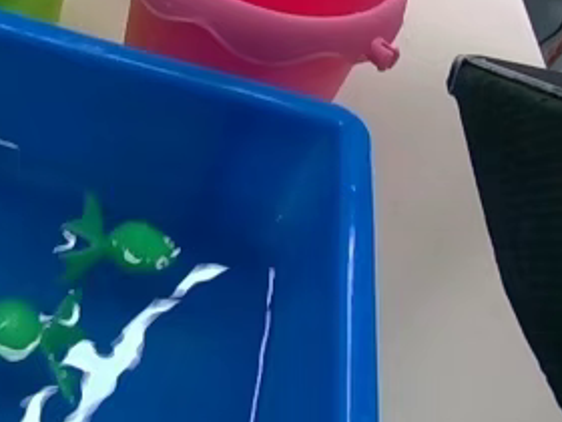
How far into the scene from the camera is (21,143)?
0.259 m

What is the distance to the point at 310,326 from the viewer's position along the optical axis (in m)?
0.226

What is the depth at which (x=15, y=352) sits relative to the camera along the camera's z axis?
8.79 inches

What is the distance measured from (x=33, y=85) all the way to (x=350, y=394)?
0.449 feet

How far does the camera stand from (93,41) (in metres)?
0.243

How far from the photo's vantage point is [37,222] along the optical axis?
0.268 m

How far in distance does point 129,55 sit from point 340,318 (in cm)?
10.4

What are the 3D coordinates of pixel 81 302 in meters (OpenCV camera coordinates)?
(-0.065, 0.030, 0.253)

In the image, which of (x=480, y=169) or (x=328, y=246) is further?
(x=328, y=246)

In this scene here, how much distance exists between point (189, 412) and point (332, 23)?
0.135 m

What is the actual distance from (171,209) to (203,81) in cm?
5.1

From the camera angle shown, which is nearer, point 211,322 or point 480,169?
point 480,169

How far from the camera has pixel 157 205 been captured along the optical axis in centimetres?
27.4

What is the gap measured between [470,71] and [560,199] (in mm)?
25

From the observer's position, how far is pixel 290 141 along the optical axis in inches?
10.16

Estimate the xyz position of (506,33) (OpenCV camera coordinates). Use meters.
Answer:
(0.136, -0.109, 0.496)

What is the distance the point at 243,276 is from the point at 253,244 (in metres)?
0.012

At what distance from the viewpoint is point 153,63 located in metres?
0.245

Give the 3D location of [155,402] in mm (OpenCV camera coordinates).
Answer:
(-38, 57, 241)

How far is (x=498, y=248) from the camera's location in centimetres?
9.7
